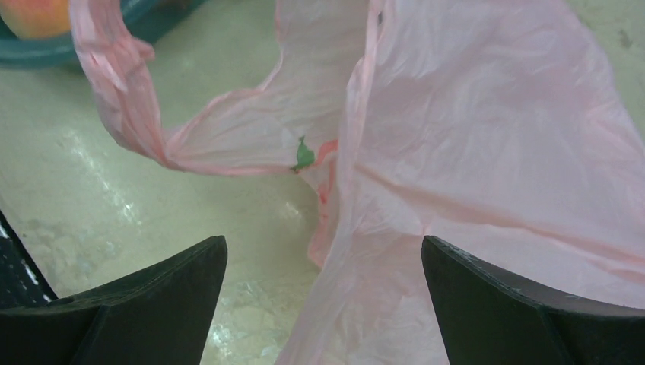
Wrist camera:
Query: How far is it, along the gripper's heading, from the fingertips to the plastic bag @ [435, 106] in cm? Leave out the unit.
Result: 17.8
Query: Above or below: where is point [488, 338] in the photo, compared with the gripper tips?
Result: below
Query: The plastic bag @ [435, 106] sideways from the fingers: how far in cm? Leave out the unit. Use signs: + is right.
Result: 10.0
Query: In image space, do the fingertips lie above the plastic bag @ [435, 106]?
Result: no
